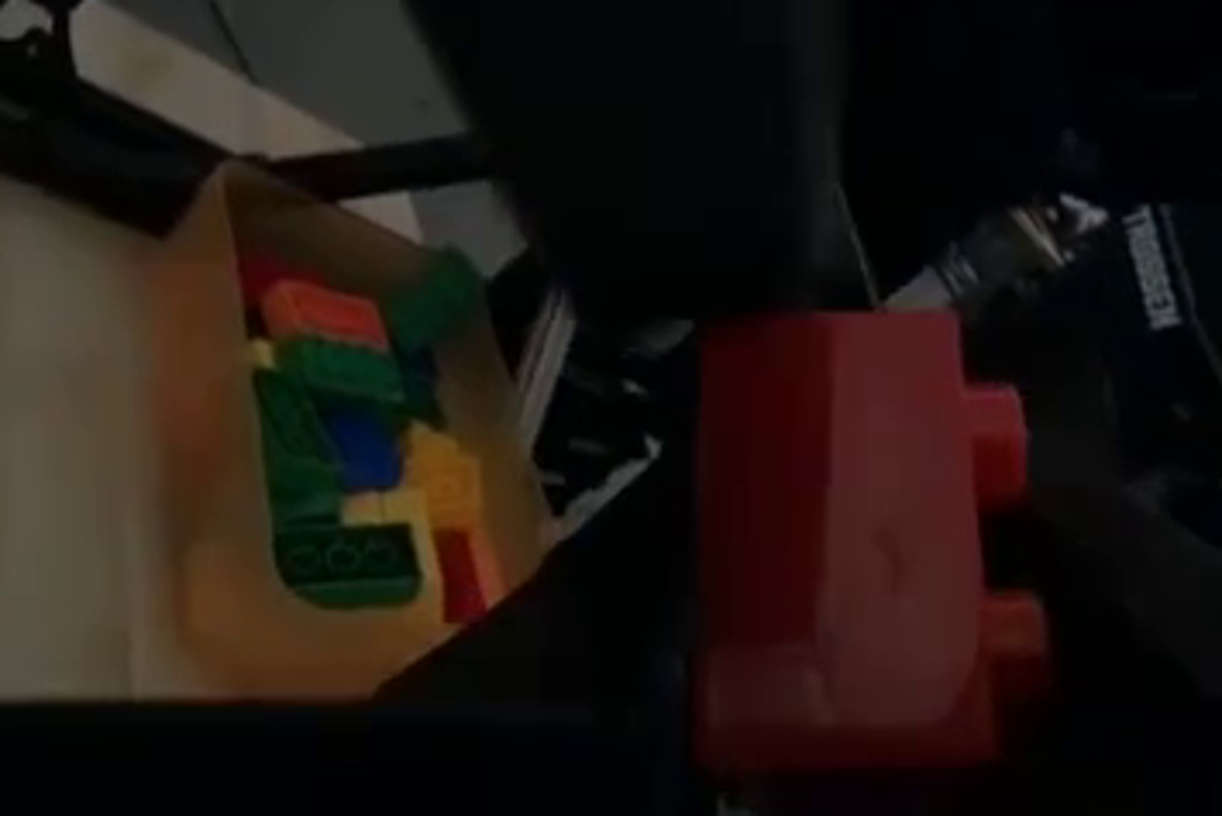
[request] What length does the red block at pixel (862, 452) have?
[reply] 3.3 cm
[request] Please work out how wide the red block at pixel (862, 452) is.
[reply] 2.0 cm
[request] The red block at pixel (862, 452) is how far from the camera?
[reply] 8.3 cm
